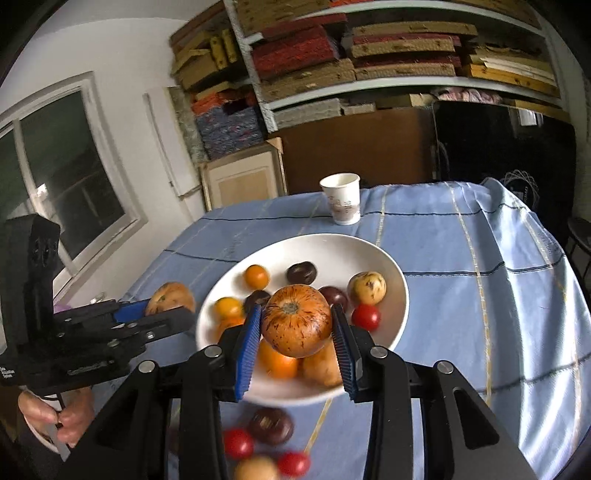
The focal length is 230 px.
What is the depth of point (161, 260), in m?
0.509
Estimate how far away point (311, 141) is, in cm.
115.8
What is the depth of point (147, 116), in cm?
106.2
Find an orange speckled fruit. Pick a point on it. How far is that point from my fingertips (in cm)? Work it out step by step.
Where the fingertips would meet: pixel (299, 314), depth ~ 12.9 cm
Orange speckled fruit: pixel (297, 319), depth ~ 10.8 cm
Forward = object depth - fingertip depth = 10.8 - 12.9 = -2.1 cm
Right of the fingertips ~ -0.1 cm
Down from the fingertips ~ -0.3 cm
Distance = sqrt(forward**2 + right**2 + down**2) = sqrt((-2.1)**2 + (-0.1)**2 + (-0.3)**2) = 2.1 cm
